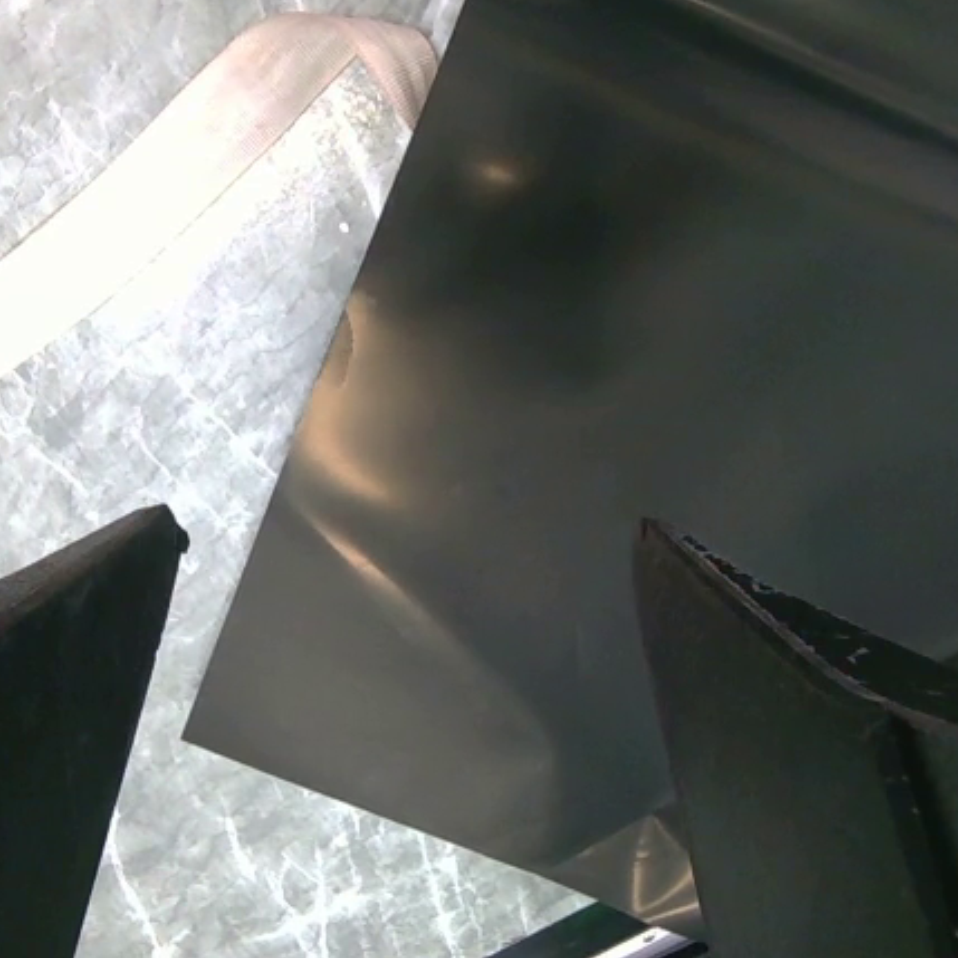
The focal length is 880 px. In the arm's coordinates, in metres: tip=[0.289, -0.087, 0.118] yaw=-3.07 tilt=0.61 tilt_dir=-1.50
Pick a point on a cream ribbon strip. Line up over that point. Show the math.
Cream ribbon strip: pixel (246, 99)
Spot straight below the gripper: (418, 390)
Offset right in the image ≈ -0.045 m
Offset up in the image ≈ 0.079 m
Image right, in the arm's axes = (cos(yaw), sin(yaw)) = (cos(-3.07), sin(-3.07)) = (-0.997, -0.072)
Image up, in the arm's axes = (-sin(yaw), cos(yaw)) = (0.072, -0.997)
Move = offset right × image right + offset up × image up = -0.045 × (-0.997, -0.072) + 0.079 × (0.072, -0.997) = (0.051, -0.076) m
Goal = tip + move = (0.289, -0.087) + (0.051, -0.076) = (0.340, -0.163) m
Length of the move = √(0.051² + (-0.076)²) = 0.092 m
Lined up already (within 0.02 m)? 0.092 ≥ 0.02, so no
